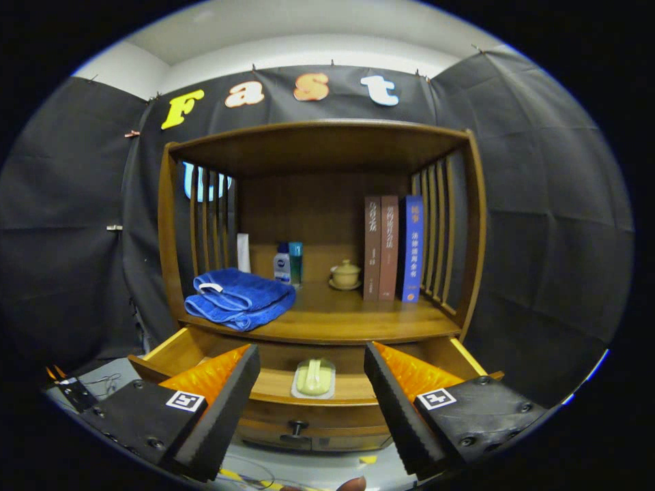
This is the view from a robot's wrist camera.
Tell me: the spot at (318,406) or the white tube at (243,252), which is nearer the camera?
spot at (318,406)
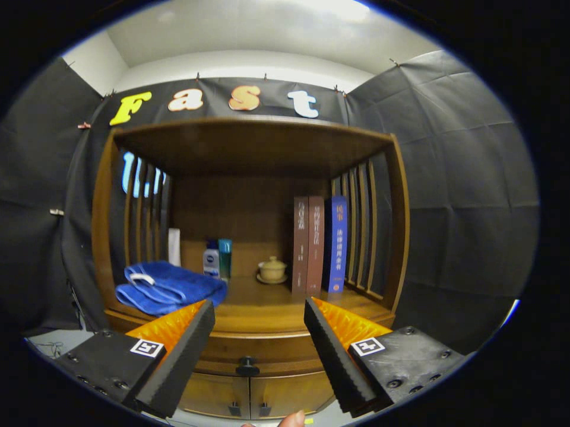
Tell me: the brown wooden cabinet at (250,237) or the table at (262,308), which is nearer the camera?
table
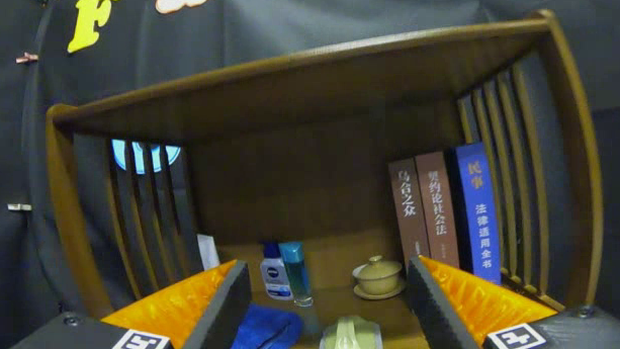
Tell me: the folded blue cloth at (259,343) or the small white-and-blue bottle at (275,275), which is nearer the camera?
folded blue cloth
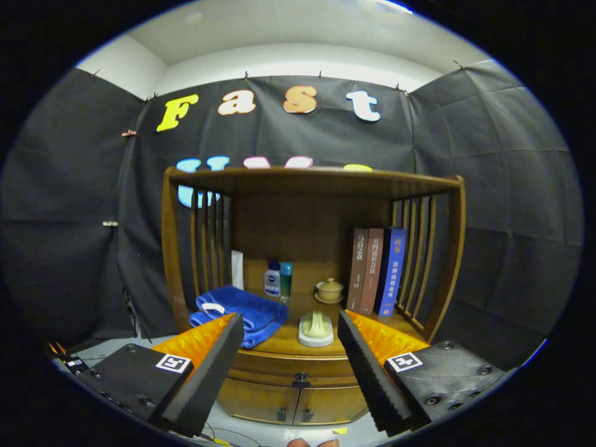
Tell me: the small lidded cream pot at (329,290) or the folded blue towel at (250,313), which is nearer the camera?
folded blue towel
